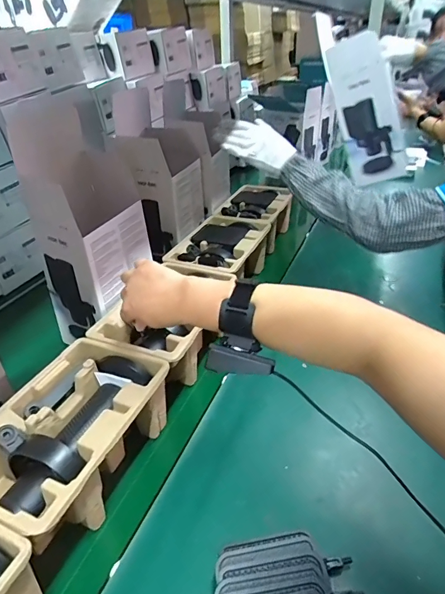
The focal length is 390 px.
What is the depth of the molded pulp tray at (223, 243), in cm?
81.2
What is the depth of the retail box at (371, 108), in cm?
90.9
